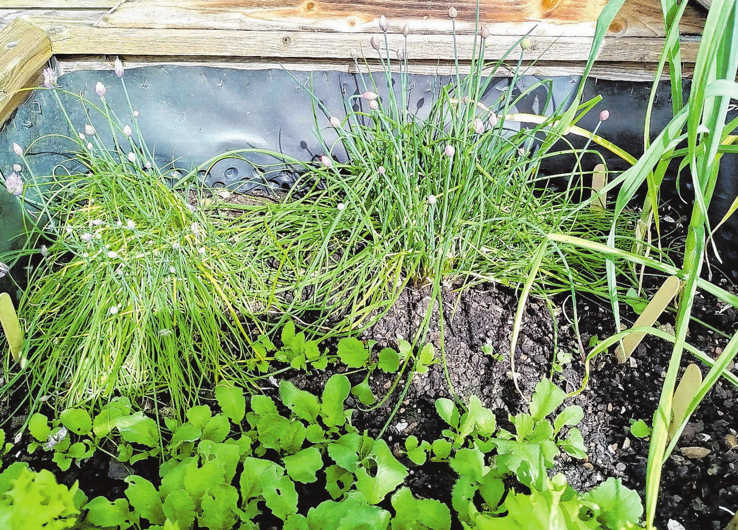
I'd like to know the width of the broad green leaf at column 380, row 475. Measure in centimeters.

4 centimetres

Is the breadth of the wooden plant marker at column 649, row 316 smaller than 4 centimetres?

yes

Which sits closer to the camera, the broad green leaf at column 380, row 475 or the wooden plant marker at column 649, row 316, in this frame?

the broad green leaf

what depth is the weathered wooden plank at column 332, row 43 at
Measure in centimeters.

98 centimetres

